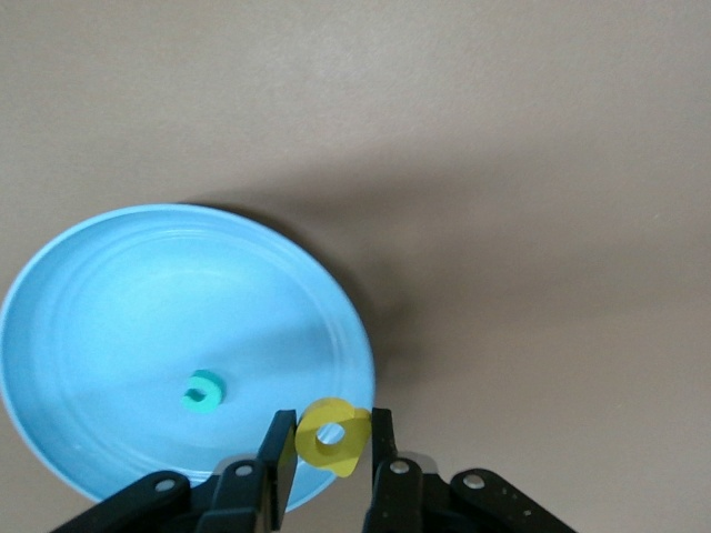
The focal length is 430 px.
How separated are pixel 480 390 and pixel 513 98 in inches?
6.59

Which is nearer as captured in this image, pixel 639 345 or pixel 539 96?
pixel 539 96

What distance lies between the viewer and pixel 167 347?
24.3 centimetres

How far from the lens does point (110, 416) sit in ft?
0.831

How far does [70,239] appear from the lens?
20.7 cm

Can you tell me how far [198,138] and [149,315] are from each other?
10.1cm

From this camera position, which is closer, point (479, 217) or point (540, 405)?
point (479, 217)

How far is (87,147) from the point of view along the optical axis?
0.704 feet

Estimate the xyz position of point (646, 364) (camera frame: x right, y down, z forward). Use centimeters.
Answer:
(17.7, 5.8, 26.3)

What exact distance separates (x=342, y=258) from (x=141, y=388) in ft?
0.463

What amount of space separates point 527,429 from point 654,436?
8.7 centimetres

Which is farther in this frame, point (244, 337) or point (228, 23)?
point (244, 337)

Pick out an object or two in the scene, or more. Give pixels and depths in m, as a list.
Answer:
- blue plate (134, 312): 0.237 m

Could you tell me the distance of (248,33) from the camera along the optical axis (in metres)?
0.202

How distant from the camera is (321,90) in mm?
210

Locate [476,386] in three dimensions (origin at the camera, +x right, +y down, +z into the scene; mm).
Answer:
(72, 71, 263)

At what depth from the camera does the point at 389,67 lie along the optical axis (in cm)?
20.8

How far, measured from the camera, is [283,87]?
20.9 cm
